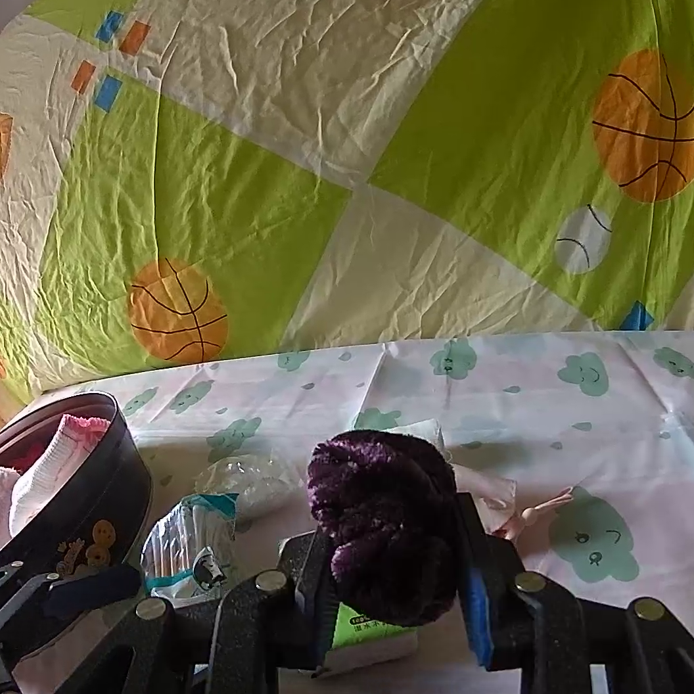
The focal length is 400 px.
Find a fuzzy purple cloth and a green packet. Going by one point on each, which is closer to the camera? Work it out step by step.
Fuzzy purple cloth: pixel (382, 491), depth ≈ 9.3 cm
Green packet: pixel (353, 627), depth ≈ 13.7 cm
Comparison: 9.3 < 13.7
Closer: fuzzy purple cloth
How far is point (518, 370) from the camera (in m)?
0.34
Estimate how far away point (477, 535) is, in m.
0.09
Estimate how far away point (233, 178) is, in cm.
32.9
